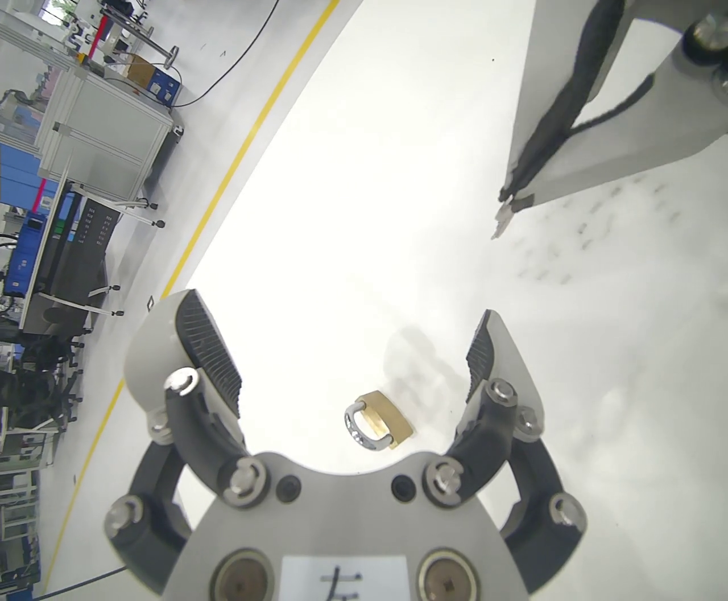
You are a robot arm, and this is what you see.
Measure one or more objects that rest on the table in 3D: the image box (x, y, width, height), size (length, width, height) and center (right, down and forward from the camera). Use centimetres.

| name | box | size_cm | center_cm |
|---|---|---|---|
| brass padlock | [345, 390, 68, 61] | [4.3, 3.1, 3.6] | [1.3, 9.7, 21.5] |

